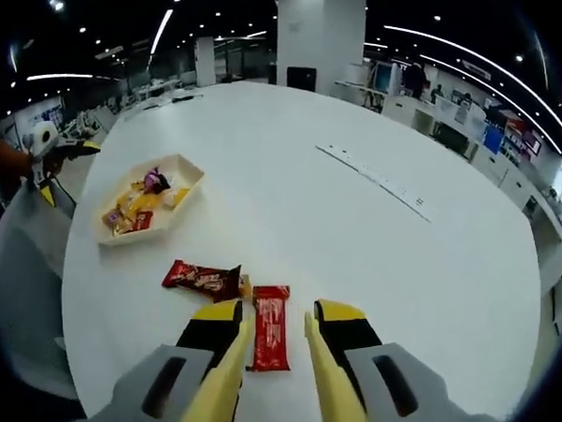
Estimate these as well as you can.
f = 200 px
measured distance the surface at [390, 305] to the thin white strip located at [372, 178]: 25.0 centimetres
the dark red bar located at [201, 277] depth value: 17.5 centimetres
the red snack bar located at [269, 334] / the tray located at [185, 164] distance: 30.4 centimetres
